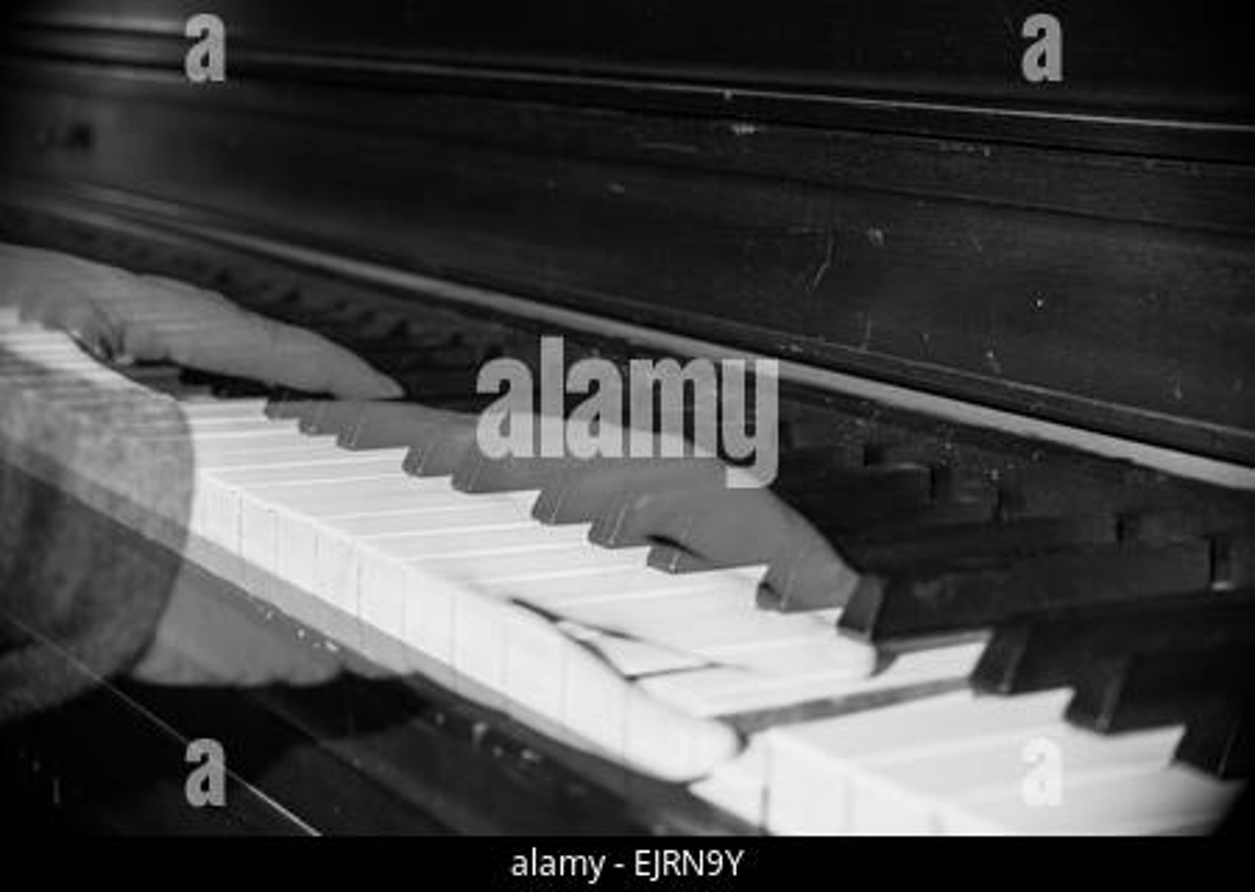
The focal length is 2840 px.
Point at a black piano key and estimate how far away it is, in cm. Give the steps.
Pixel: (1022, 589)
Edges: (840, 620), (1208, 558)
Size in pixels = sqrt((1208 - 840)^2 + (620 - 558)^2) = 373 px
Physical size ≈ 8.7 cm
Distance = focal length * physical size / size in pixels = 2840 * 8.7 / 373 = 66.2 cm
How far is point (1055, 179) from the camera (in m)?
0.769
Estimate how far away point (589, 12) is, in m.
0.975
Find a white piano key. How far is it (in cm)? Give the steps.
Pixel: (997, 776)
Edges: (852, 795), (1175, 748)
Size in pixels = sqrt((1175 - 852)^2 + (795 - 748)^2) = 326 px
Physical size ≈ 6.6 cm
Distance = focal length * physical size / size in pixels = 2840 * 6.6 / 326 = 57.5 cm
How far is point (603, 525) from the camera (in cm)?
73.3
